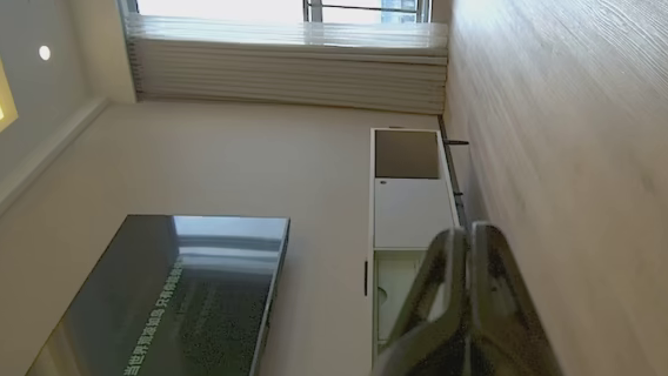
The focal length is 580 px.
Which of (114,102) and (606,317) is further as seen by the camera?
(114,102)

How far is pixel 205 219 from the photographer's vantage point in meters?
2.783

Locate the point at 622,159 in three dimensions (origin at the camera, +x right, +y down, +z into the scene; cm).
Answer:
(56.9, -5.3, 106.6)

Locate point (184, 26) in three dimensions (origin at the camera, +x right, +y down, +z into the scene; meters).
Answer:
(-0.910, -1.009, 3.827)

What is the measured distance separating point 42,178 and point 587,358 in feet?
9.451

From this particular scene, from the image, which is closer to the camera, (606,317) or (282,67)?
(606,317)

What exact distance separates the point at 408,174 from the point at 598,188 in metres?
1.247

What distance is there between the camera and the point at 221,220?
2774mm

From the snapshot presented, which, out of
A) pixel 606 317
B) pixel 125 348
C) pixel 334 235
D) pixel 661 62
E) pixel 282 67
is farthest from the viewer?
pixel 282 67

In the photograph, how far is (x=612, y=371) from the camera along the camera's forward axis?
3.770 ft

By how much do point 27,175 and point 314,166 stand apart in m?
1.410

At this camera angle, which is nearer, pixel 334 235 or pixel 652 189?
pixel 652 189

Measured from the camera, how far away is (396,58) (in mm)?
3594

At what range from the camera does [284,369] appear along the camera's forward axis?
2.154 meters

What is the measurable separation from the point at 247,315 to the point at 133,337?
0.380 metres

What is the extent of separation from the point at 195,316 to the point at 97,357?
32.4 centimetres

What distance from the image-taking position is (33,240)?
112.77 inches

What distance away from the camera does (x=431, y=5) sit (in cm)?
356.4

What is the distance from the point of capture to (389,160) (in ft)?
8.255

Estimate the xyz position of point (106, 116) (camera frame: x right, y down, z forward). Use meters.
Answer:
(-1.331, -0.434, 3.822)

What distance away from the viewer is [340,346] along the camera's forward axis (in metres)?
2.219

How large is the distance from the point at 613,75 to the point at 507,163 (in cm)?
98.8

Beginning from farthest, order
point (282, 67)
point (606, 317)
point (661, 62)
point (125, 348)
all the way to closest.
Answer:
point (282, 67) > point (125, 348) > point (606, 317) > point (661, 62)
